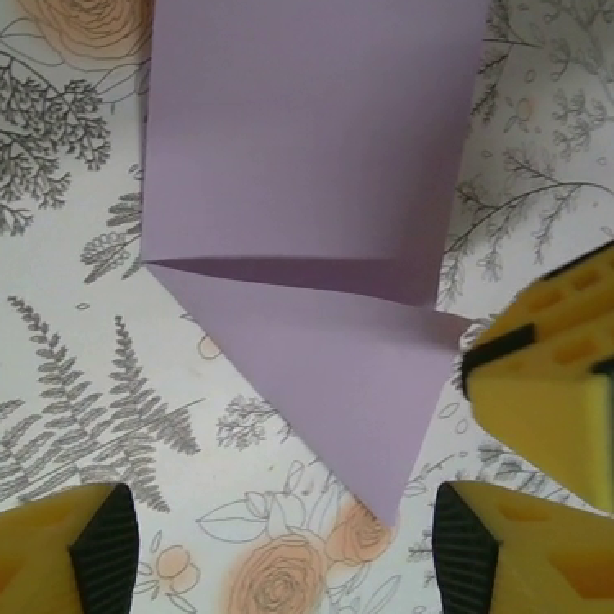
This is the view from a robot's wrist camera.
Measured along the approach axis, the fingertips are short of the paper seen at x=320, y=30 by 5.3 in.
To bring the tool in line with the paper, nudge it right.
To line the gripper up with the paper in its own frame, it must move 2.2 in up.
